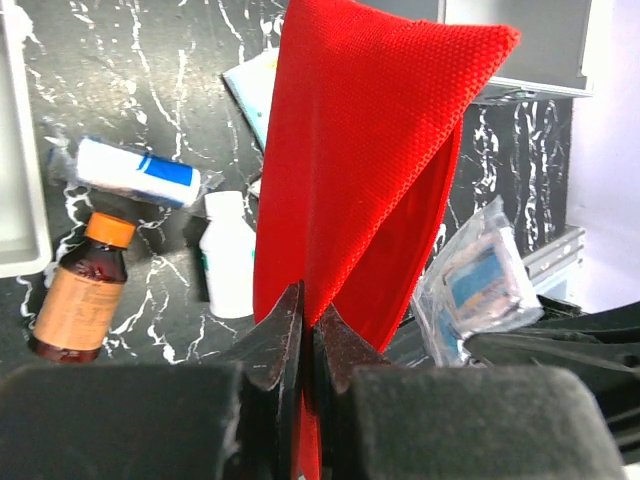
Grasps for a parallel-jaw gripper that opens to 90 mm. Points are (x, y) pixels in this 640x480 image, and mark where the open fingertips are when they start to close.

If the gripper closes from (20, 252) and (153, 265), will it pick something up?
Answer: No

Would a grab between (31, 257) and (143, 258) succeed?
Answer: No

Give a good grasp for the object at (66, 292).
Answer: [[10, 336], [139, 275]]

